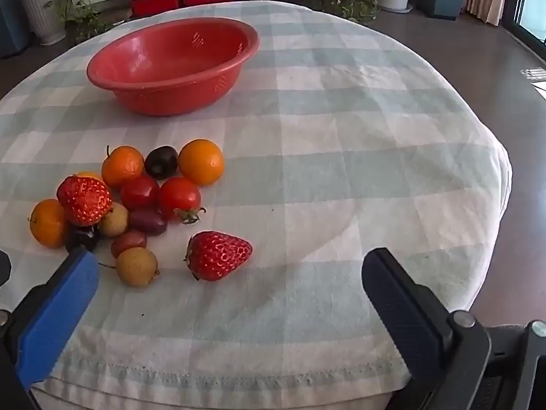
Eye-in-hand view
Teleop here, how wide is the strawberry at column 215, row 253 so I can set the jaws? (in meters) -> 0.036
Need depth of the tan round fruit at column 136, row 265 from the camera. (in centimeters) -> 18.9
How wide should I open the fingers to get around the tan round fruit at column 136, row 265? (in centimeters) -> 2.6
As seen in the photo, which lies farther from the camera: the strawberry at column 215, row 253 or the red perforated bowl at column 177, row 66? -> red perforated bowl
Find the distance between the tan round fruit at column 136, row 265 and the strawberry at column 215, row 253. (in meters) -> 0.052
